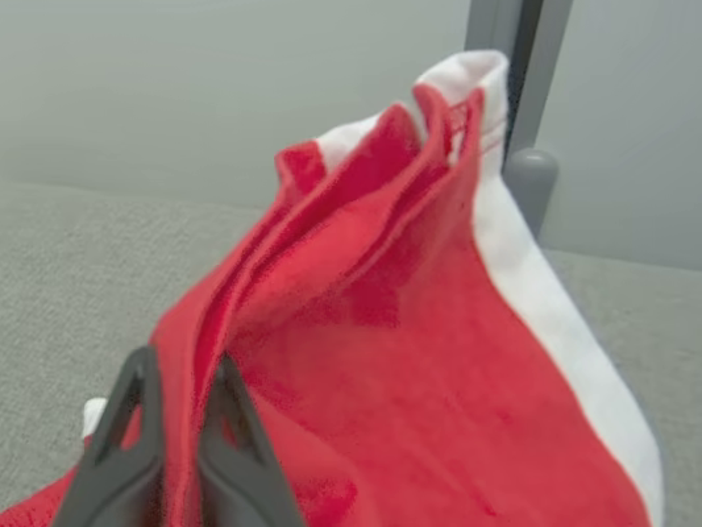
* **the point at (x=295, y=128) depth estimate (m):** 0.603
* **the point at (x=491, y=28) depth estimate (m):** 0.517
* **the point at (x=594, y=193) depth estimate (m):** 0.588
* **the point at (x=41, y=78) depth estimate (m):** 0.629
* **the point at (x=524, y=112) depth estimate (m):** 0.553
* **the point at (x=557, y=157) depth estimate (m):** 0.574
